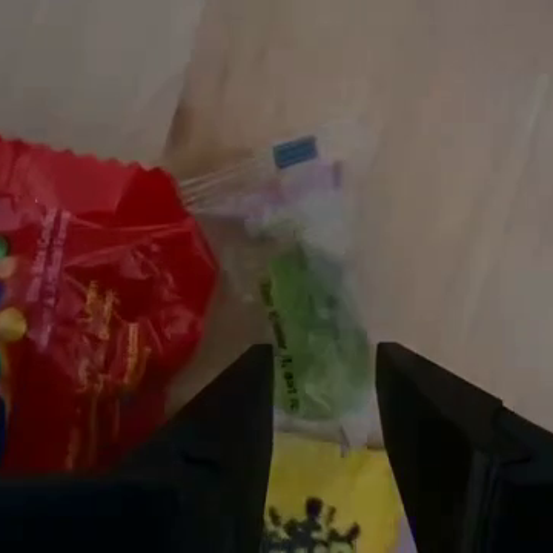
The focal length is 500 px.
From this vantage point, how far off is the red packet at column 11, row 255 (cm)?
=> About 8.2 centimeters.
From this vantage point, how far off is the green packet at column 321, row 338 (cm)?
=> About 11.6 centimeters.
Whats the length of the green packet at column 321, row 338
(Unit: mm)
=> About 41 millimeters.
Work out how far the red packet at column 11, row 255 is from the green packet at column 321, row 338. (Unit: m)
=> About 0.067 meters.
